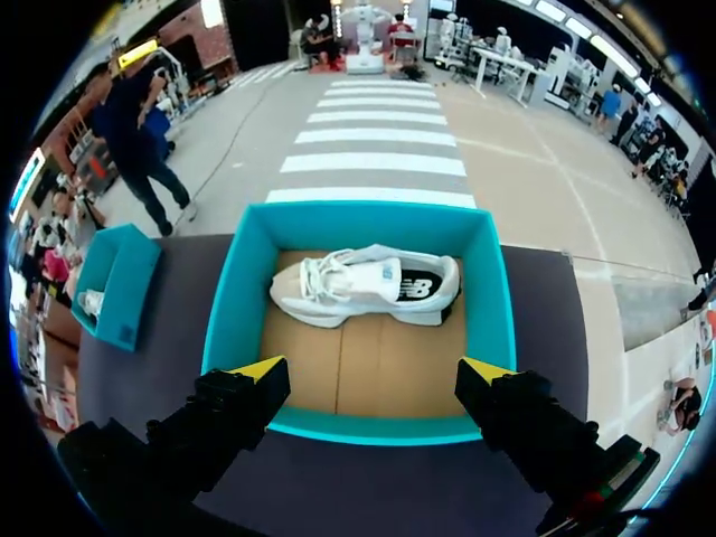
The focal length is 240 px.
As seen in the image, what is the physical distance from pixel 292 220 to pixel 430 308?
0.25 meters

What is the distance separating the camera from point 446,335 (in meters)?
0.37

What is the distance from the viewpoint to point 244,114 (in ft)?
7.75

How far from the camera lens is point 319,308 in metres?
0.33

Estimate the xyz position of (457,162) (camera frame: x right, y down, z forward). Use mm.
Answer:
(694, -936, 1717)

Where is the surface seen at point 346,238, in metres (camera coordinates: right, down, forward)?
(-0.046, -0.062, 0.396)

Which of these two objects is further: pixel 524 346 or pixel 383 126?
pixel 383 126

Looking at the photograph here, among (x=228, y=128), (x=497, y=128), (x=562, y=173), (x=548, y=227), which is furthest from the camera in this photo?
(x=228, y=128)

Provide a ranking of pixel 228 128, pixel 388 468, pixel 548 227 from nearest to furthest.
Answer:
1. pixel 388 468
2. pixel 548 227
3. pixel 228 128

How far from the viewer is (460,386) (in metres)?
0.11

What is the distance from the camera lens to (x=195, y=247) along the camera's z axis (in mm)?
461

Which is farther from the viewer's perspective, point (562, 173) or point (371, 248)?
point (562, 173)

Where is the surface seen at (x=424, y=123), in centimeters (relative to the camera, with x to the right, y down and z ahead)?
(52.2, -155.2, 201.4)

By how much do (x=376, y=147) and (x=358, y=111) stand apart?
81.5cm

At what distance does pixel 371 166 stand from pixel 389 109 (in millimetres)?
1142

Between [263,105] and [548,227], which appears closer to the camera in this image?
[548,227]

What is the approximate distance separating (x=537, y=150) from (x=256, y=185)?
2901 millimetres

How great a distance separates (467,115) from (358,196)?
1900 mm

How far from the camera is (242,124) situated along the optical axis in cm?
221.7

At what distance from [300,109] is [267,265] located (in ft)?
9.27

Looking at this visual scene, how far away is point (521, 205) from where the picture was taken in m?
1.52

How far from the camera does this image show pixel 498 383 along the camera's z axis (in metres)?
0.08

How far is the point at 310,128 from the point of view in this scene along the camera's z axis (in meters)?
2.01
